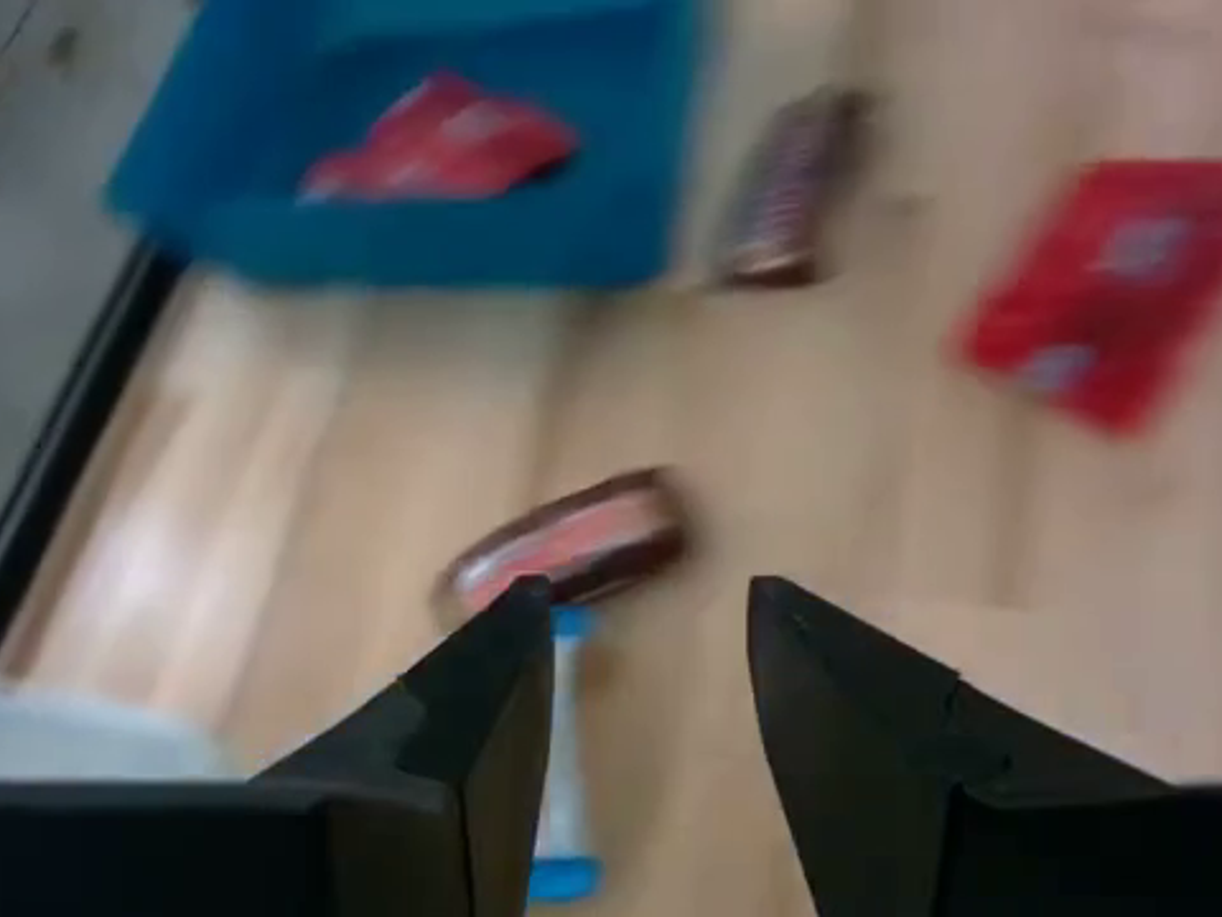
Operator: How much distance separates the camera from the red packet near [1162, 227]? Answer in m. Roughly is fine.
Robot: Roughly 0.27 m from the viewpoint.
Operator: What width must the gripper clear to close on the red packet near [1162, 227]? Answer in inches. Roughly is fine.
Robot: 2 in wide.
